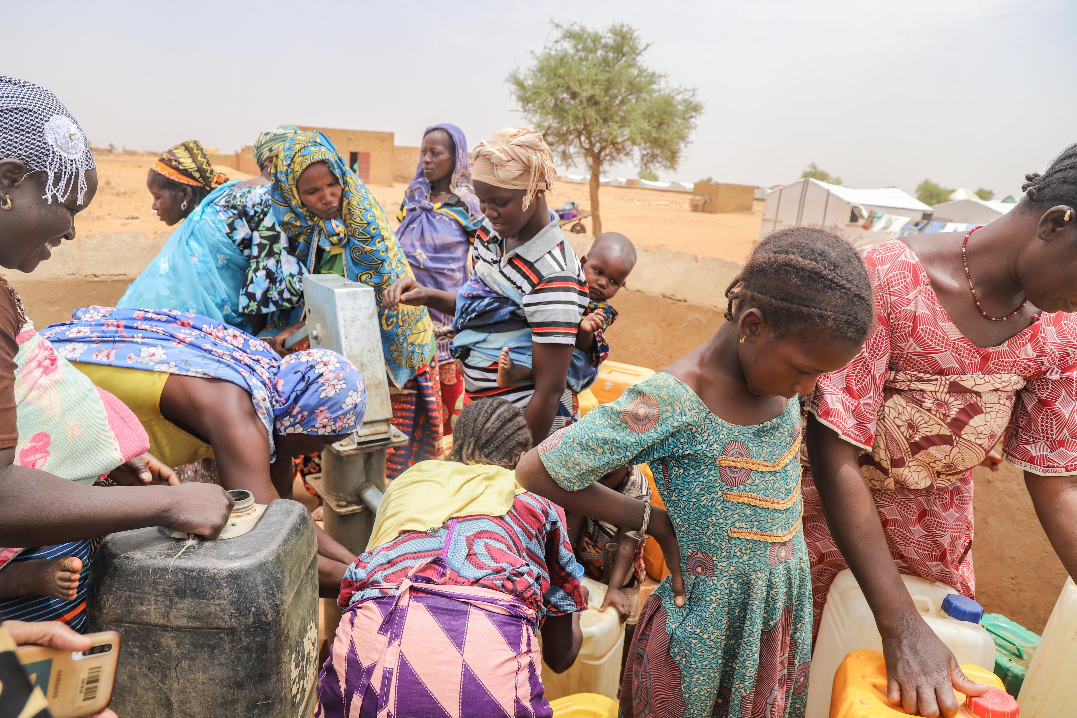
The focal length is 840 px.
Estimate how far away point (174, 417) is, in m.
1.569
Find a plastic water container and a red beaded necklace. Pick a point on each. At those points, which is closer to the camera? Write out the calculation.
Plastic water container: at (591, 652), depth ≈ 192.8 cm
Red beaded necklace: at (974, 291), depth ≈ 144.8 cm
Depths: 144.8 < 192.8
Closer to the camera: red beaded necklace
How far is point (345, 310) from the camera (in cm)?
189.7
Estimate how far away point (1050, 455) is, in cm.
149.9
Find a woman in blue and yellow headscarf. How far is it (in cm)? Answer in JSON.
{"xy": [361, 257], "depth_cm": 242.2}
